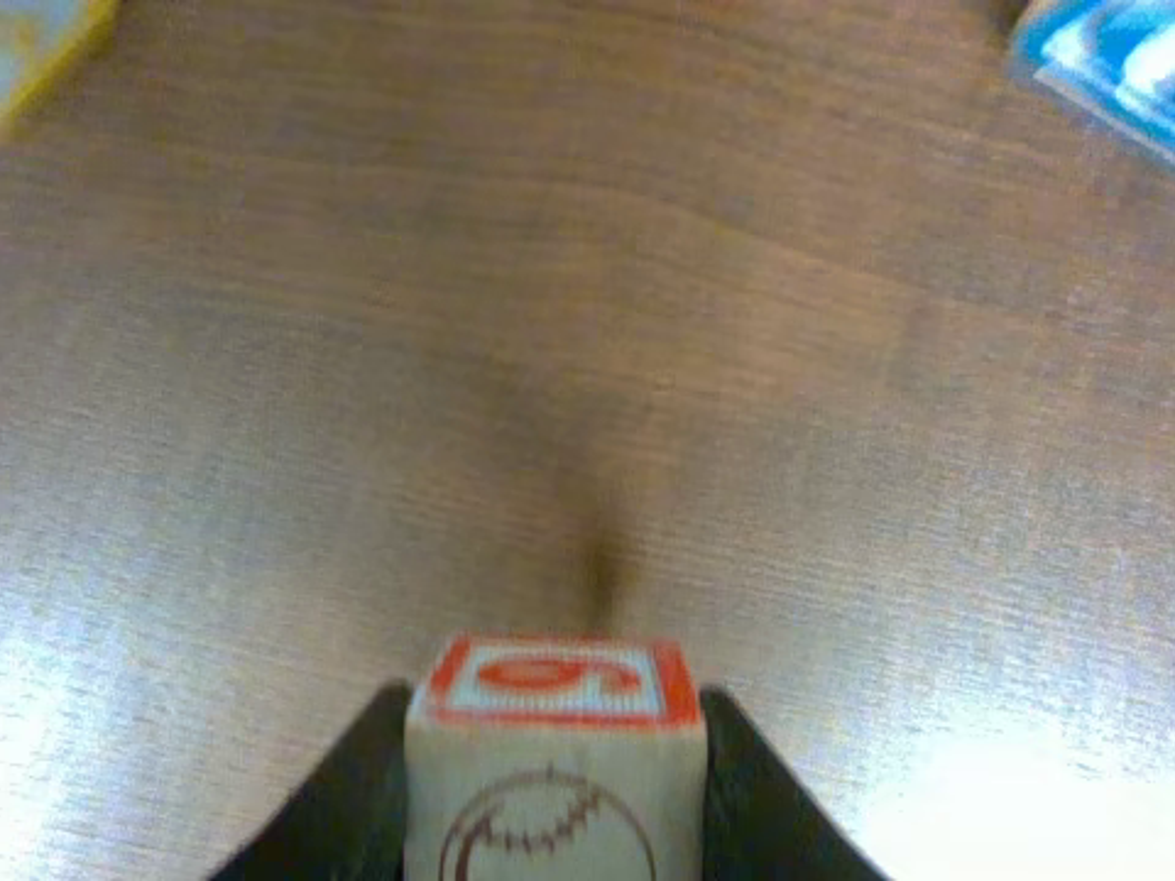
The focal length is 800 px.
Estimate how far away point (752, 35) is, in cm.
10.8
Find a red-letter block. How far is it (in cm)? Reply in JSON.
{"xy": [554, 725], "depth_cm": 7.3}
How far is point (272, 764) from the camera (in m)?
0.127
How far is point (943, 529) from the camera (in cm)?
11.2
